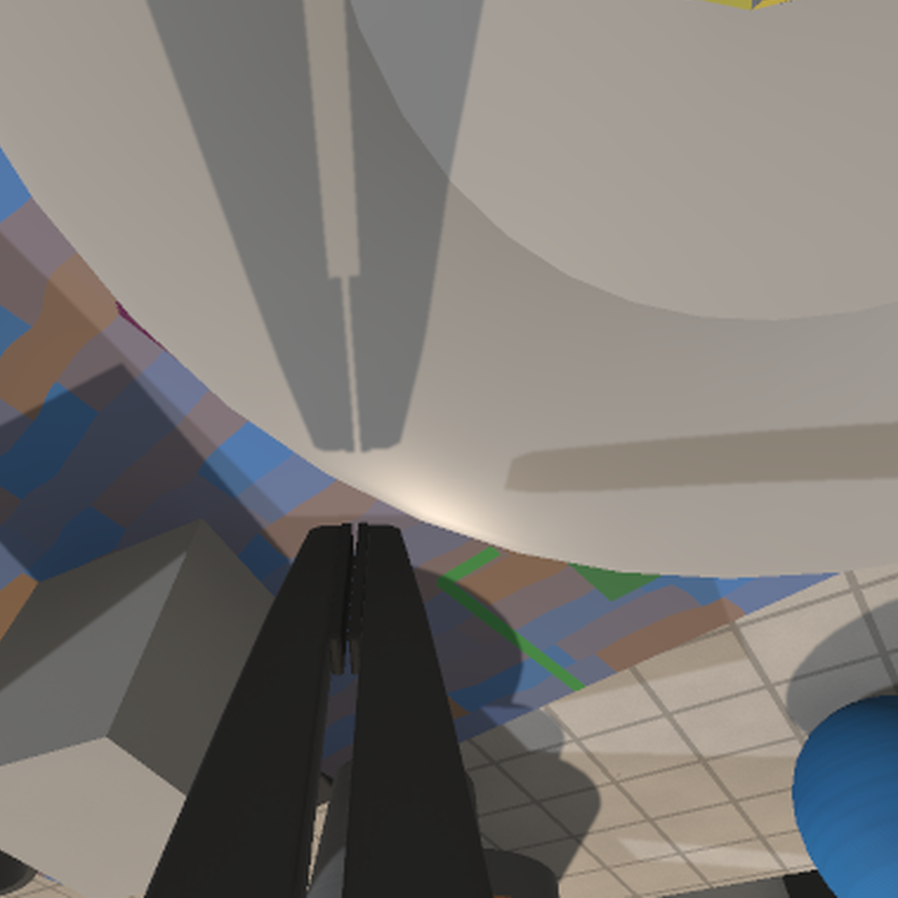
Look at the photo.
In a straight line, how far is the block at (100,710) from the fingertips? Report lengths in cm. Reply in plain English.

Roughly 5.5 cm.

The gripper must shift which way to line up with the spot at pixel (232,253), left or right? Reply in plain English.

left

On which side, left or right, of the fingers is the spot at pixel (856,123)? Reply in plain English.

Right, judging by the image.

